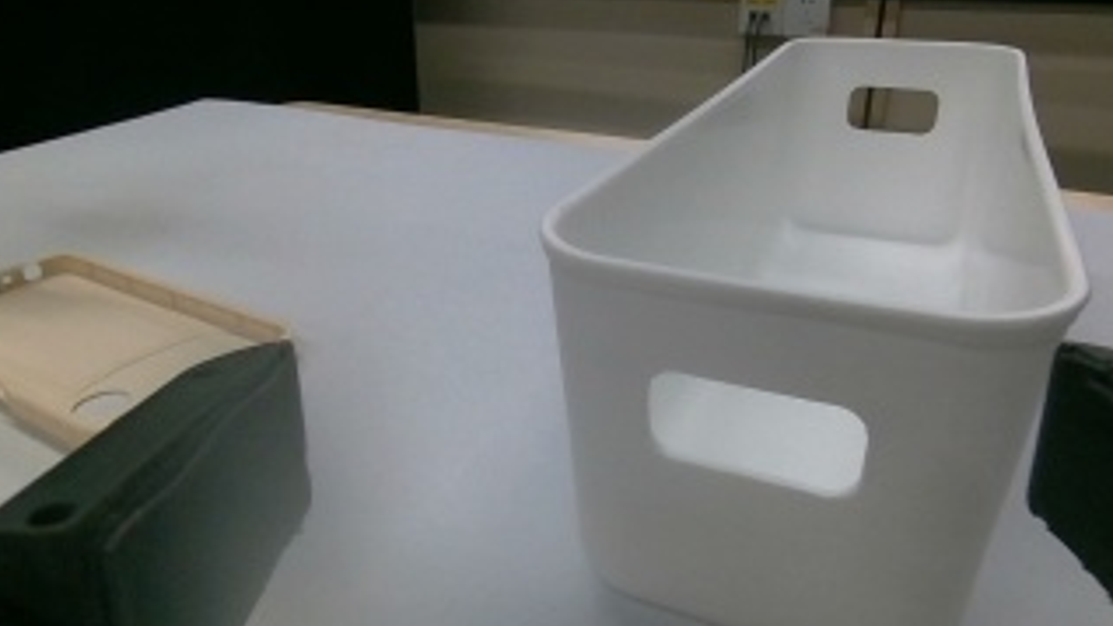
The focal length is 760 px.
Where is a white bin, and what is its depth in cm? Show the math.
Location: (768, 319)
Endpoints: (566, 392), (1066, 329)
Apparent size = sqrt((1066 - 566)^2 + (392 - 329)^2) = 504 px
True size: about 9.1 cm
Depth = focal length * true size / apparent size = 760 * 9.1 / 504 = 13.7 cm
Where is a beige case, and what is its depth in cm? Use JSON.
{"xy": [47, 333], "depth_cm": 31.1}
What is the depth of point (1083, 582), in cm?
19.2
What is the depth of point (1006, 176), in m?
0.241
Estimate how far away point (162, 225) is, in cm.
42.5
